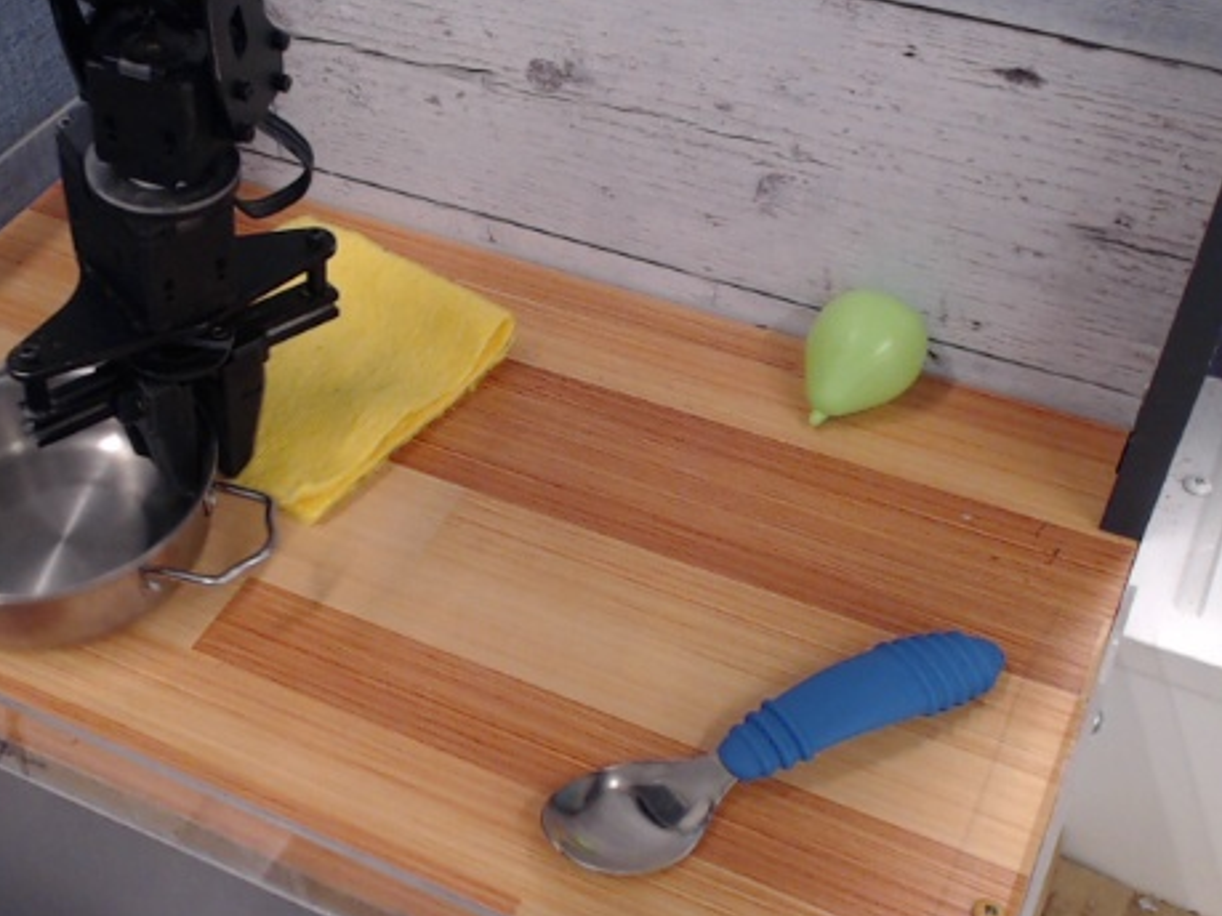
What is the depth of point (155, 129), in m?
0.40
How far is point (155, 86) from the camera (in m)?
0.39
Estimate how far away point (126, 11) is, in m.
0.40
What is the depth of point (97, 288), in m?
0.45
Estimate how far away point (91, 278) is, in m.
0.46
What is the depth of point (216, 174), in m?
0.42
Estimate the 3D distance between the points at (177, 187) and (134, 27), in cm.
4.0
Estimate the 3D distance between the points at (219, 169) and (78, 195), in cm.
4.7
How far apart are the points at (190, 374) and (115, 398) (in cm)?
2.4
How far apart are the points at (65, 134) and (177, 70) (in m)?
0.06
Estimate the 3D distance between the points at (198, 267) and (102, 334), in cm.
3.2
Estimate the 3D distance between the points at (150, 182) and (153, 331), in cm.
4.5
